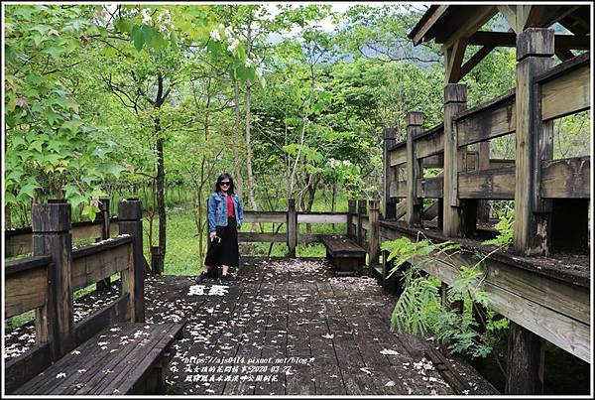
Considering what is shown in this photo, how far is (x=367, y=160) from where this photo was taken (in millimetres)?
12969

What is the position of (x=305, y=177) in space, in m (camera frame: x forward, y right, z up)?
(13.21, 0.24, 0.64)

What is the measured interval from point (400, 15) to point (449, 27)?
23.9 feet

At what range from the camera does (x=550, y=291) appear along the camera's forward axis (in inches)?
84.8

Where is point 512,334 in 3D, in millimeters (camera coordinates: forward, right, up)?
(2691, 1225, -770)

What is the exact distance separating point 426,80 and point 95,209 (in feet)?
34.4

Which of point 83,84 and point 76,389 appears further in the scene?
point 83,84

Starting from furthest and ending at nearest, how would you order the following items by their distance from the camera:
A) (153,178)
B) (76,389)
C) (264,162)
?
(264,162) → (153,178) → (76,389)

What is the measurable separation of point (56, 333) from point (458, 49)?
5.16 meters

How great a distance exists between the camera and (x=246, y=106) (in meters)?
10.7

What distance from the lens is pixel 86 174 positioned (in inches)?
113

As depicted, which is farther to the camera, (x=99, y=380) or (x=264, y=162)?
(x=264, y=162)

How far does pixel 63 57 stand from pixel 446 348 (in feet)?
16.6

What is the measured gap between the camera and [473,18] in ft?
16.8

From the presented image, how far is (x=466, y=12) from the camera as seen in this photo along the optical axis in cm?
520

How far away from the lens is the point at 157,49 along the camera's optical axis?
119 inches

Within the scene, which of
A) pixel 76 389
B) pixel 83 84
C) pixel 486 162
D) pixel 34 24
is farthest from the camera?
pixel 83 84

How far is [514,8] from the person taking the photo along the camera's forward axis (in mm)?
4453

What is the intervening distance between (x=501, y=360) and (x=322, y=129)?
776 centimetres

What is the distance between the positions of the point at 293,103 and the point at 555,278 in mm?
9954

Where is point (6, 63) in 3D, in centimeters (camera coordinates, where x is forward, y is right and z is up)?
(293, -181, 85)

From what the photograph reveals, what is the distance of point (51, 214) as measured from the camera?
2.40 m

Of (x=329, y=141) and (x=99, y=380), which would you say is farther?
(x=329, y=141)
